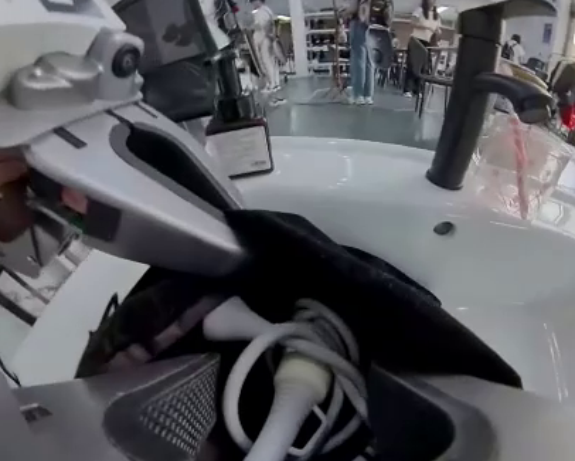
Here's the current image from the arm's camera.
### what depth is pixel [428, 71] at
I need it in centimetres. Answer in JSON.
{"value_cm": 168.9}

### Let me know the depth of pixel [346, 145]. I need it in centimetres. Answer in JSON.
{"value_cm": 28.1}

### how far is it pixel [177, 94] to pixel [224, 58]
I need it in centimetres. Answer in JSON.
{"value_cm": 93.4}

### From the viewpoint of this shot, is pixel [218, 236] under 4 centimetres away? Answer in JSON.
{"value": false}

